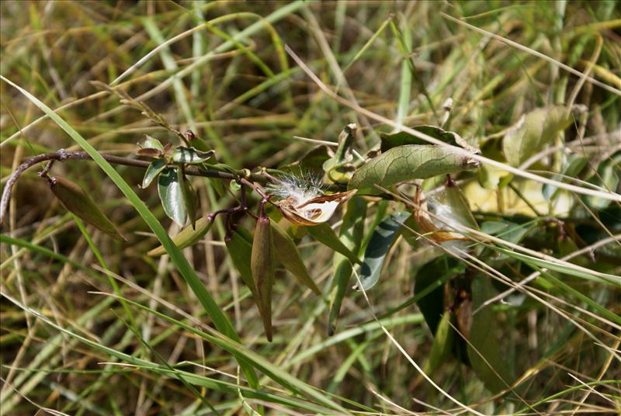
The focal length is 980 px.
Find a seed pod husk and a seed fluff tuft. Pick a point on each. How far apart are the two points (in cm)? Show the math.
Seed pod husk: pixel (264, 269), depth ≈ 40.9 cm
Seed fluff tuft: pixel (296, 186), depth ≈ 43.2 cm
Offset across the image ≈ 3.7 cm
Depth offset = 43.2 − 40.9 = 2.3 cm
Total distance = √(offset across the image² + depth offset²) = √(3.7² + 2.3²) = 4.4 cm
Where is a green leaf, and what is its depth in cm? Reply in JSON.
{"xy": [341, 261], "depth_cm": 45.0}
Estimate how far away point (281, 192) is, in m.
0.427
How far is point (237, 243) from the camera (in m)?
0.429
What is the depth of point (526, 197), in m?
0.532
